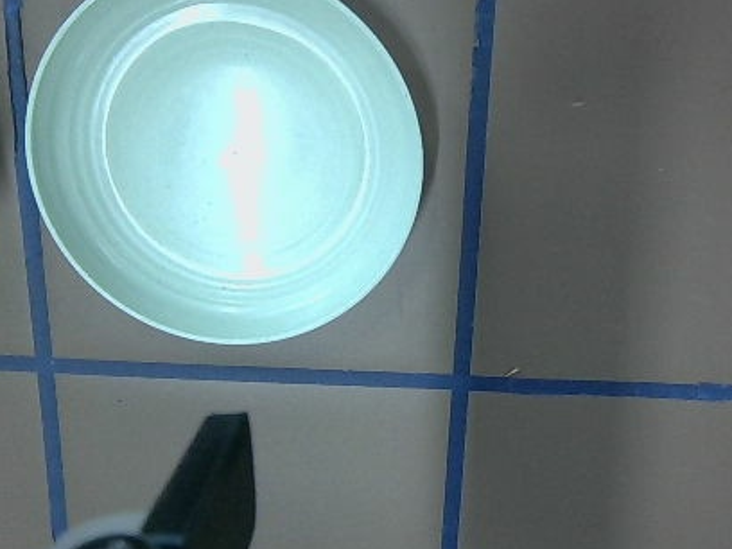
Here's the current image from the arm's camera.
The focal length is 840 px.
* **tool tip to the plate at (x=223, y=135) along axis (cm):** 28.7
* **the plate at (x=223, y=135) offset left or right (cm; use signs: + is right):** -13.3
